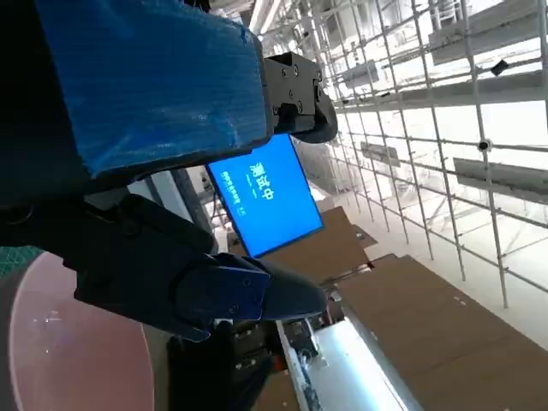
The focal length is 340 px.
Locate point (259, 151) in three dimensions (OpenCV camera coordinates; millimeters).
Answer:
(-52, -226, 1342)

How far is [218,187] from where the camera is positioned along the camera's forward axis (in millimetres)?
1346

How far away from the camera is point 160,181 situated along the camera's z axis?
43.46 inches

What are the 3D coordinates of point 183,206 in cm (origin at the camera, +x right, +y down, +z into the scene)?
(-31.4, -0.3, 118.4)

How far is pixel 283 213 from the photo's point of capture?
1.430m

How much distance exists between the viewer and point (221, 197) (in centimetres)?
135.9

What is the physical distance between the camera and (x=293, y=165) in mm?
1392

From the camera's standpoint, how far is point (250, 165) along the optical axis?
4.426 feet

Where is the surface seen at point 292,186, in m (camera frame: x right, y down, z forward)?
(0.082, -0.090, 1.414)

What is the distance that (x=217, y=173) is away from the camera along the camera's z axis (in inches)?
52.32

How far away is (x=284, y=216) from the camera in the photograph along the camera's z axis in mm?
1432

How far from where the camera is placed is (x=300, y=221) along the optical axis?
1.454 m
